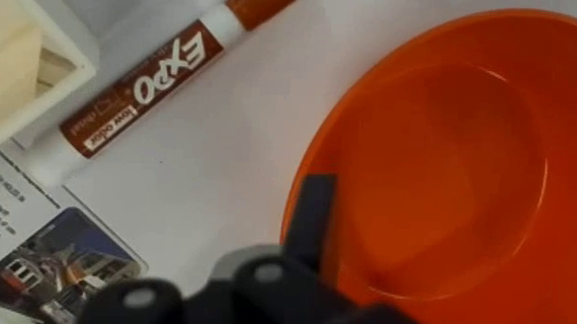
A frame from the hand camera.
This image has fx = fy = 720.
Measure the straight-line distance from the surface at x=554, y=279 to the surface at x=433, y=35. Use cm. 12.4
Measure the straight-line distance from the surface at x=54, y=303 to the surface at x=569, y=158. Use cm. 22.2
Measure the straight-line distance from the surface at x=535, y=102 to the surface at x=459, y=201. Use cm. 5.6
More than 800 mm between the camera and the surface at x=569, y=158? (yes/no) no
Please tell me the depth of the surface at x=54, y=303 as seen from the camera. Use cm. 31.1
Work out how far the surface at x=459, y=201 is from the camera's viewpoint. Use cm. 32.2
